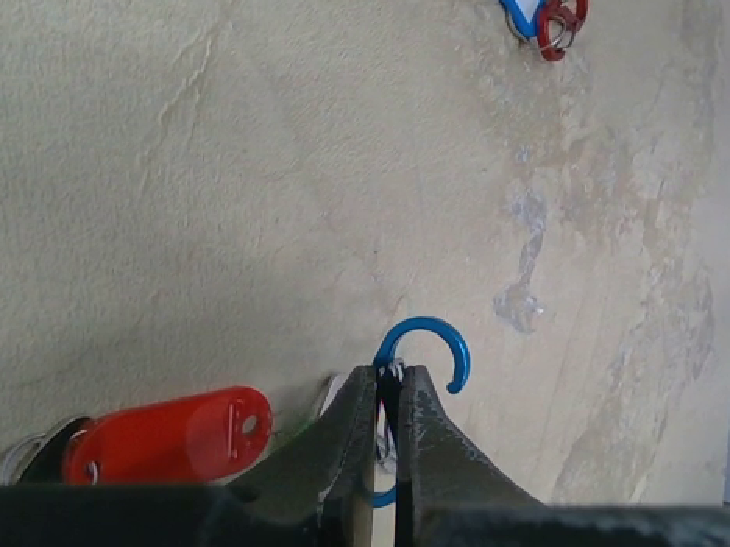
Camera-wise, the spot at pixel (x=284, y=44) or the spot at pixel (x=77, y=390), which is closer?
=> The spot at pixel (x=77, y=390).
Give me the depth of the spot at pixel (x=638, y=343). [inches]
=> 13.2 inches.
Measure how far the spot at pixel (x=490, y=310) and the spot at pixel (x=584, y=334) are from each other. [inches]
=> 3.3 inches.
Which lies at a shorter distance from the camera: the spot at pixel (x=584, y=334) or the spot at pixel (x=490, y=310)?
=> The spot at pixel (x=490, y=310).
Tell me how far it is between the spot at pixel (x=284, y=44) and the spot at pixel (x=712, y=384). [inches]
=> 17.3 inches.
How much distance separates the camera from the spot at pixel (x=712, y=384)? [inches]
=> 17.7 inches.
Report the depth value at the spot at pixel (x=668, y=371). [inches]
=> 14.8 inches.
